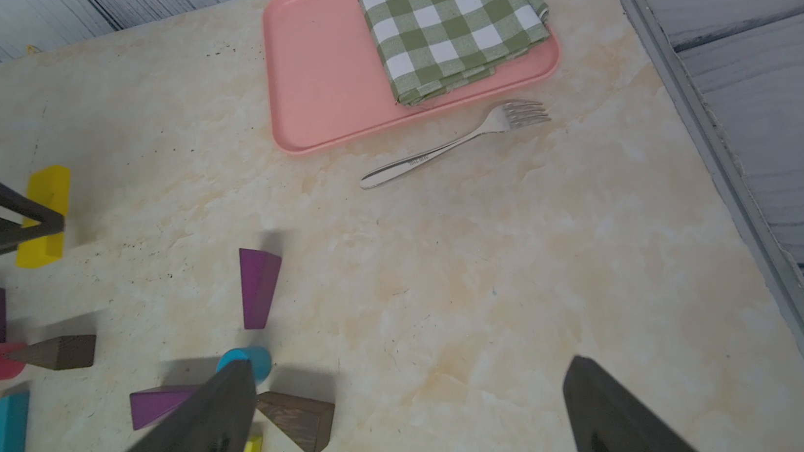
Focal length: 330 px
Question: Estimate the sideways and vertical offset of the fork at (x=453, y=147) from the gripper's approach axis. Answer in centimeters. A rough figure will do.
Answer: Move 4 cm right and 3 cm down.

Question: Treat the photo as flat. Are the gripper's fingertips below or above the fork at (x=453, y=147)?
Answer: The gripper's fingertips appear below the fork at (x=453, y=147) in the photo.

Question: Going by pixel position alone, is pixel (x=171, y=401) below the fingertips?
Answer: Yes.

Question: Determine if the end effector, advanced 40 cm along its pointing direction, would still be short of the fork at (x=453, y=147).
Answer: No.

